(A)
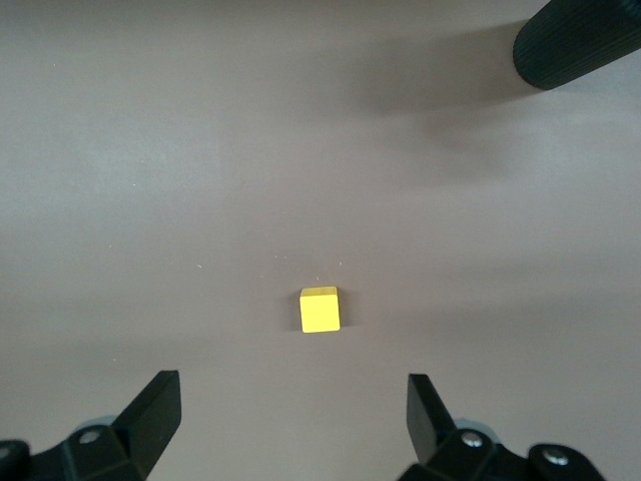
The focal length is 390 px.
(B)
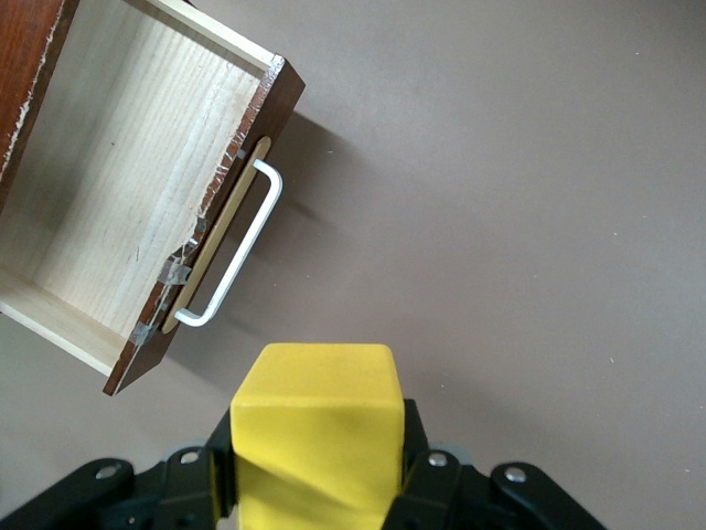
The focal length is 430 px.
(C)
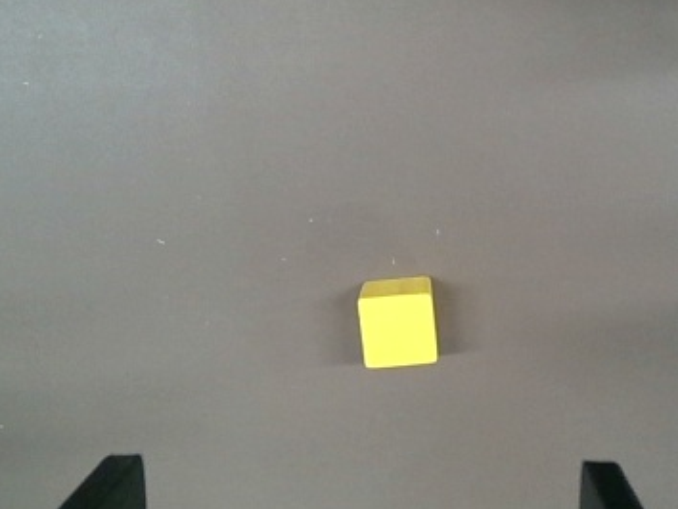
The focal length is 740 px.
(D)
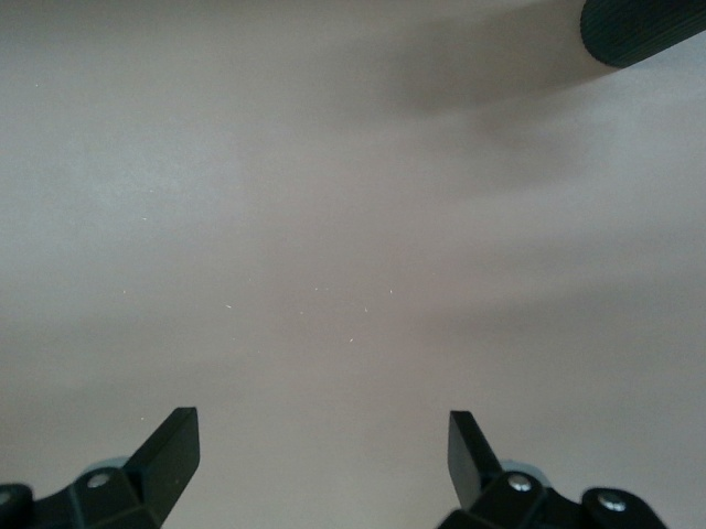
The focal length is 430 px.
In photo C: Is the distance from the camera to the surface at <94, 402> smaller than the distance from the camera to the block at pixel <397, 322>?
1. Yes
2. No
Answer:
2. No
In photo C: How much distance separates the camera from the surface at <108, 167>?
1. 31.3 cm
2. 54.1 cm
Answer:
2. 54.1 cm
